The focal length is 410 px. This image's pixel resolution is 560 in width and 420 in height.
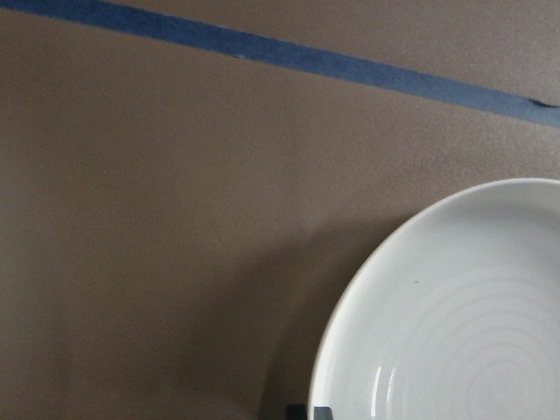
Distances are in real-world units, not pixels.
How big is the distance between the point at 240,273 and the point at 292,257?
24 mm

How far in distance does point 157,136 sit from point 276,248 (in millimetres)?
67

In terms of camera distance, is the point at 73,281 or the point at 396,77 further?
the point at 396,77

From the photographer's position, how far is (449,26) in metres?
0.189

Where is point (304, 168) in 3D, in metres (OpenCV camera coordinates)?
(0.011, -0.021, 0.178)

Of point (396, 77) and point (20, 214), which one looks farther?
point (396, 77)

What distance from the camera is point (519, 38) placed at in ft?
0.643

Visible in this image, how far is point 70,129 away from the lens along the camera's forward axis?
161 millimetres

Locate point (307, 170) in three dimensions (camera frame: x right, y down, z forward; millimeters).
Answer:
(12, -21, 178)

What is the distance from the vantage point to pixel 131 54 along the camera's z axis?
0.164 m

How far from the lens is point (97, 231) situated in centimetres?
16.3

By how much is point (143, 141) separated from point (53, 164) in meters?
0.035

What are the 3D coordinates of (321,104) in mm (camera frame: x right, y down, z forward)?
(18, -49, 179)

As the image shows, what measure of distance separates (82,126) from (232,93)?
0.199 ft

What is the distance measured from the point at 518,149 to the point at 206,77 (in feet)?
0.496

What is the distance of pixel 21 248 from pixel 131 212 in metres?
0.043

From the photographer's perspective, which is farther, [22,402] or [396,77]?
[396,77]

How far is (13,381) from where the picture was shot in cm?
15.8

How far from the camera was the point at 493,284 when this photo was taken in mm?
187

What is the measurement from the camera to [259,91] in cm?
17.4

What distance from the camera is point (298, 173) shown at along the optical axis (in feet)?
0.583
